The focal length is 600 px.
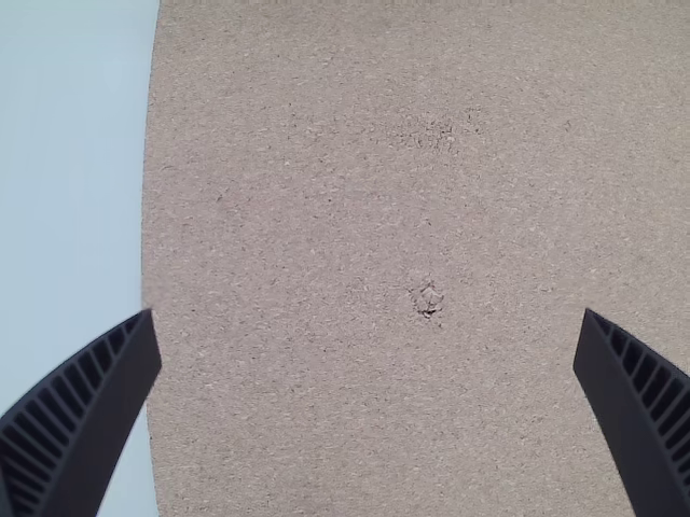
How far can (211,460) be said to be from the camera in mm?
230

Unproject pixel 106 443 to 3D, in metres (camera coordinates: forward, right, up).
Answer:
(0.097, -0.050, -0.033)

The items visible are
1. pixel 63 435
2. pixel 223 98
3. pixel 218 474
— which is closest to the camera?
pixel 63 435

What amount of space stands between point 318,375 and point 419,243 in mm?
68

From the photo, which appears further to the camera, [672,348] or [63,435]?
[672,348]

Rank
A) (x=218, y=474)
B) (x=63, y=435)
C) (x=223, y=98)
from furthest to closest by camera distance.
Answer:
(x=223, y=98) > (x=218, y=474) > (x=63, y=435)

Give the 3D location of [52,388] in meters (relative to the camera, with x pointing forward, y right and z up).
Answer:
(0.087, -0.055, -0.021)

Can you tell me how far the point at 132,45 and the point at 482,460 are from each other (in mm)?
254

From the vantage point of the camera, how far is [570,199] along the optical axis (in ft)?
0.82

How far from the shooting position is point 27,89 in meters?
0.25

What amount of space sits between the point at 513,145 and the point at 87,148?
197 millimetres

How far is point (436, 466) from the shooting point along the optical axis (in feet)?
0.77

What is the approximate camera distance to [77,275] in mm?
240

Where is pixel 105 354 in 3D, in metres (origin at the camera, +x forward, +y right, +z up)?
(0.107, -0.053, -0.017)

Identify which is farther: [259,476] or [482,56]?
[482,56]

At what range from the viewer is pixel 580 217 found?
249 mm

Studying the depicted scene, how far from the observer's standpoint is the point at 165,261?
0.24 metres

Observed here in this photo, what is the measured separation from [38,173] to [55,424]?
0.21 metres

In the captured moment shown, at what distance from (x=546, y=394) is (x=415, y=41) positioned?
16.8 centimetres

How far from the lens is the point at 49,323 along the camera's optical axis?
0.24 m

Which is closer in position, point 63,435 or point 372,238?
point 63,435

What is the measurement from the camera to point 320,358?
238 mm

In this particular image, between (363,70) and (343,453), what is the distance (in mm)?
166
